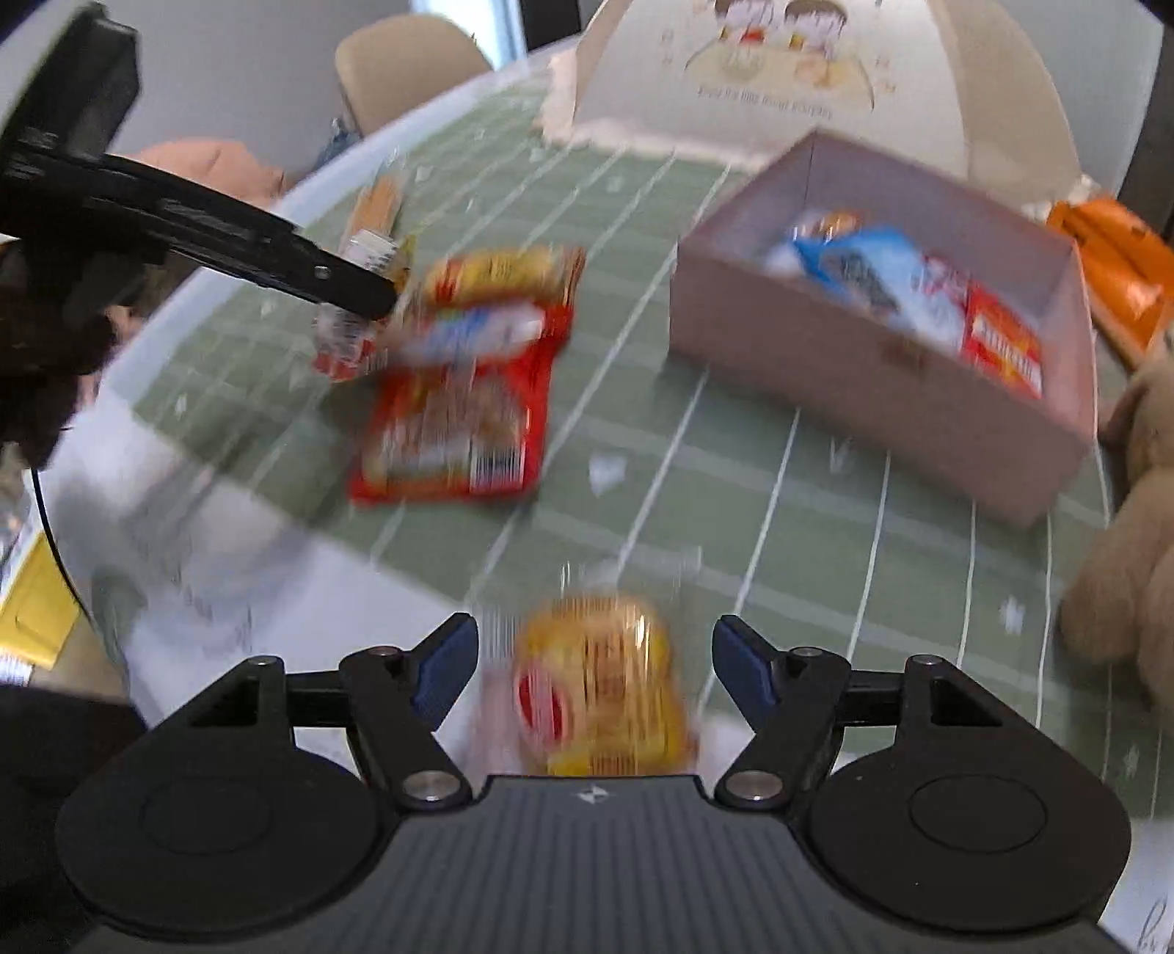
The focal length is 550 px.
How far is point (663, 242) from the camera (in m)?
0.318
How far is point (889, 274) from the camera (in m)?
0.260
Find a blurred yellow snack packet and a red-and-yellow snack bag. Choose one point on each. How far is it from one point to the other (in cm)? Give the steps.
Blurred yellow snack packet: at (602, 690), depth ≈ 15.1 cm
Red-and-yellow snack bag: at (463, 397), depth ≈ 24.4 cm
Offset in the image plane ≈ 11.9 cm
Depth offset = 24.4 − 15.1 = 9.3 cm
Distance = √(offset in the image plane² + depth offset²) = √(11.9² + 9.3²) = 15.1 cm
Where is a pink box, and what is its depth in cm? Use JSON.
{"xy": [881, 382], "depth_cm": 19.9}
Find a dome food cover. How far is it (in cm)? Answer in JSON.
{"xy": [808, 74], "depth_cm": 32.6}
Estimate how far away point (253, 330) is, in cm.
31.8
